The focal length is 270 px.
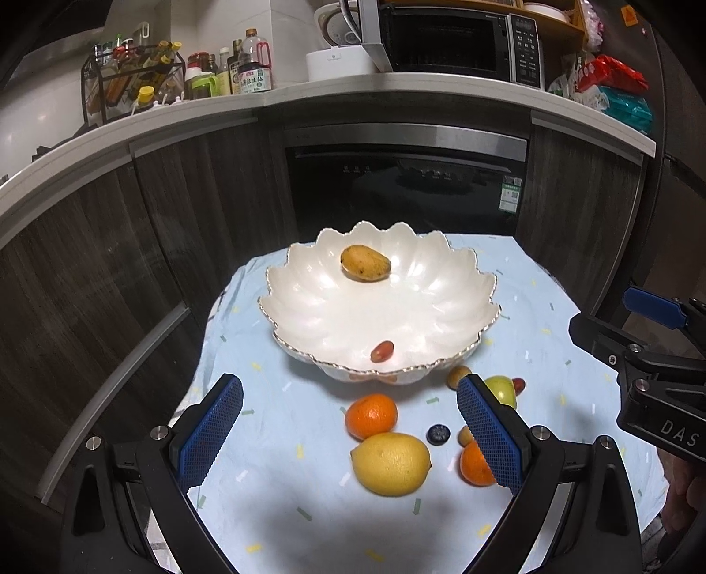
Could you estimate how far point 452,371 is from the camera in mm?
262

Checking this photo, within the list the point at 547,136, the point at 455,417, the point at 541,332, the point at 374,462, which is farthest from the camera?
the point at 547,136

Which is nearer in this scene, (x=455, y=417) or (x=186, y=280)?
(x=455, y=417)

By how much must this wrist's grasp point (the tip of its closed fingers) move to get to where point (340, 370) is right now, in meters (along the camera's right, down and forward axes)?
(-0.007, 0.021, 0.083)

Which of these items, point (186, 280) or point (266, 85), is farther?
point (266, 85)

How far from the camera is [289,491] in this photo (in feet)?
0.615

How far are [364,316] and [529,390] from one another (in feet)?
0.736

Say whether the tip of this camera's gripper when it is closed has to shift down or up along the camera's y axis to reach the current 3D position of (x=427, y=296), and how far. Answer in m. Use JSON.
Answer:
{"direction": "up", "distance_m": 0.041}

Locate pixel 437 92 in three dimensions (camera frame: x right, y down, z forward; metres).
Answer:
(0.174, -0.414, 0.400)

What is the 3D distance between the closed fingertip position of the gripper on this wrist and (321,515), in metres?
0.148

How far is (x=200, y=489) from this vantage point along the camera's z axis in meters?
0.179

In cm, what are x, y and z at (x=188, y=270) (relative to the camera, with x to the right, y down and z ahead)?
(-33.4, -6.4, 49.1)

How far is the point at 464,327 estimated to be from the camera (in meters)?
0.300

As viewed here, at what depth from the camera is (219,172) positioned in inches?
19.52

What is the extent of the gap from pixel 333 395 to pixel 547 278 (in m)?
0.394

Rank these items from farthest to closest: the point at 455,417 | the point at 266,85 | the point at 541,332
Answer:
the point at 266,85 → the point at 541,332 → the point at 455,417

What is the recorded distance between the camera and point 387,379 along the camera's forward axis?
227 mm

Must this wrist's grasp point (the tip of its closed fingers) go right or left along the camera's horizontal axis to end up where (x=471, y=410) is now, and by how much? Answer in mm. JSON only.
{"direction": "right", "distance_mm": 48}

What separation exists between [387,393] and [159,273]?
45.4cm

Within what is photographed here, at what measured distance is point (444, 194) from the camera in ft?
1.815

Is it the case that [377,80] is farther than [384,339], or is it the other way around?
[377,80]

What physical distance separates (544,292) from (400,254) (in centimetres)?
24.9

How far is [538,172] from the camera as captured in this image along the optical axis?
0.423 metres

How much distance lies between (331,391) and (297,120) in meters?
0.618

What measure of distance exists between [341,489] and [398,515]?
53 mm

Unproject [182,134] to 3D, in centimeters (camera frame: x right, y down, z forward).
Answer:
(-32.0, -31.7, 37.3)

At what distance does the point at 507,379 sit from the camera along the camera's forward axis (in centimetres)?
21.4
